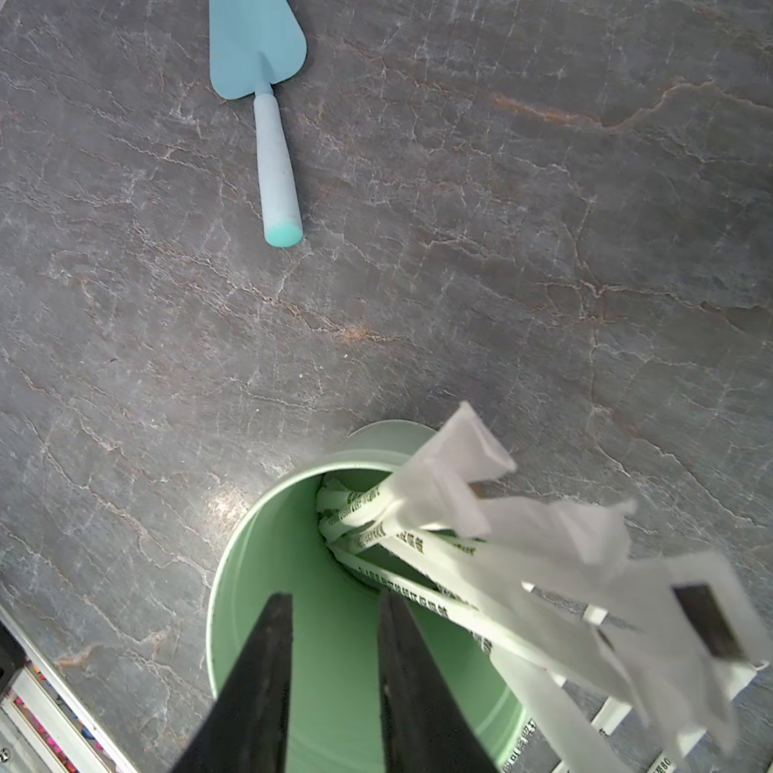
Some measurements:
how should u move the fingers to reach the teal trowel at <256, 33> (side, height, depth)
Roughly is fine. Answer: It needs 6 centimetres to the left, 15 centimetres up and 31 centimetres forward.
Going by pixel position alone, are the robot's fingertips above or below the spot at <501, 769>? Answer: In the 2D image, the robot's fingertips are above the spot at <501, 769>.
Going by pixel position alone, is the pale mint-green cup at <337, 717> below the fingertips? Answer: Yes.
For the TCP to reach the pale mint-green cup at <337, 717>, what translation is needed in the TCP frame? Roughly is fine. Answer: The pale mint-green cup at <337, 717> is 0 centimetres to the right, 10 centimetres down and 3 centimetres forward.
